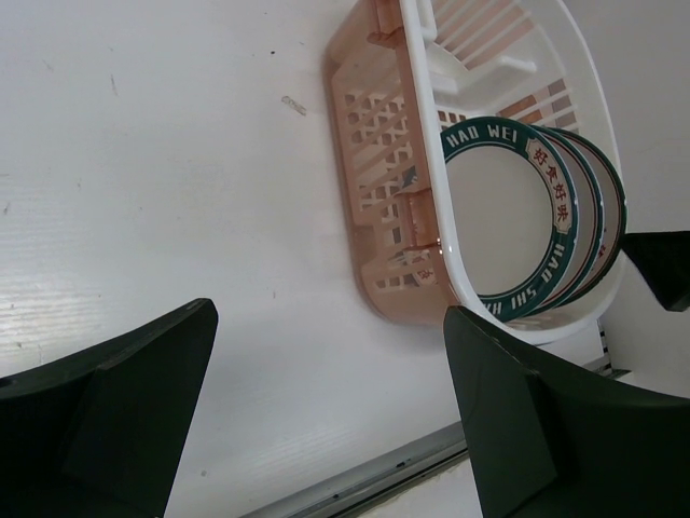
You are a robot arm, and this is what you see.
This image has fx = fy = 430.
Q: What forward advance puts the fingertips level with the dish rack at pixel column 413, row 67? (in metres) Tell me briefly.
A: 0.244 metres.
Q: Camera-to-plate at pixel column 513, row 199 range? (in metres) Tell me briefly.
A: I'd say 0.387 metres.
Q: Measure the sideways offset of the plate at pixel column 513, row 199 from the jaws. (in metres) Tell me briefly.
A: Approximately 0.159 metres right.
Q: Before grasping the dish rack, does the gripper need to go left? (yes/no)
A: no
